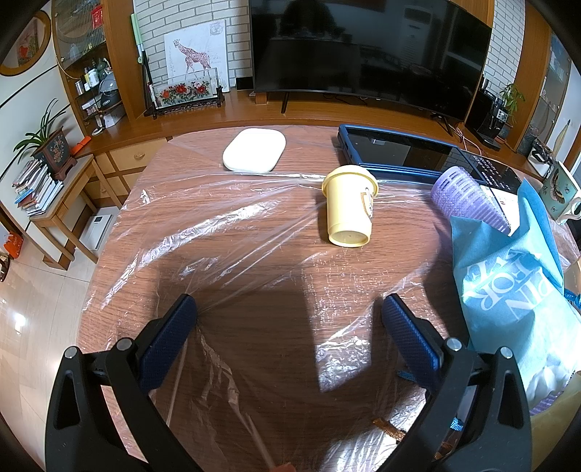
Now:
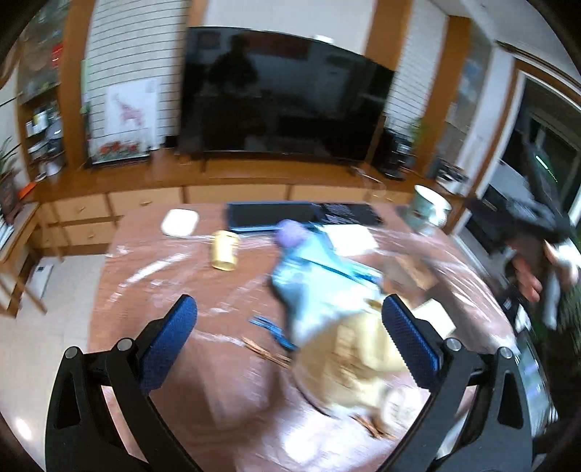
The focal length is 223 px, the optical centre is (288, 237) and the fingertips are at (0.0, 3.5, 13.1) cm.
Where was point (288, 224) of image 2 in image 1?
[457, 173]
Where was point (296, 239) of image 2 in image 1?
[476, 205]
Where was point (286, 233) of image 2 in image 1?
[458, 189]
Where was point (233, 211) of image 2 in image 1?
[348, 137]
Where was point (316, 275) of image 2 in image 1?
[542, 293]
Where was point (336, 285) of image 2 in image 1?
[560, 320]
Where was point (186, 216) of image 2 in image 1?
[266, 139]
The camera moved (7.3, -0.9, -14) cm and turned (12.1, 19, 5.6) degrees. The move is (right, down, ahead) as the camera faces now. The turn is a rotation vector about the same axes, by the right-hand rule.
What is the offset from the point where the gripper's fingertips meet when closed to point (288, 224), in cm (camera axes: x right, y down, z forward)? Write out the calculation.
Match in image 1: (457, 173)
Lens distortion: too large to triangulate
Depth ~ 31.7 cm
Right of the camera = (x - centre x) * depth / focal length = (288 - 288) * 31.7 / 223 = 0.0 cm
Down from the camera = (y - centre y) * depth / focal length = (224 - 237) * 31.7 / 223 = -1.8 cm
From the fingertips = (right, down, depth) - fingertips = (0.0, -1.8, 31.7) - (0.0, 3.5, 13.1) = (0.0, -5.3, 18.6) cm
Is that point where the fingertips would close? no
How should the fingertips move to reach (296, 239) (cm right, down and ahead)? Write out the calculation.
Match in image 1: (476, 205)
Lens distortion: too large to triangulate
Depth ~ 29.7 cm
Right of the camera = (x - centre x) * depth / focal length = (296 - 288) * 29.7 / 223 = 1.1 cm
Down from the camera = (y - centre y) * depth / focal length = (239 - 237) * 29.7 / 223 = 0.3 cm
From the fingertips = (right, down, depth) - fingertips = (1.1, 0.3, 29.7) - (0.0, 3.5, 13.1) = (1.1, -3.2, 16.6) cm
Is that point where the fingertips would close? no
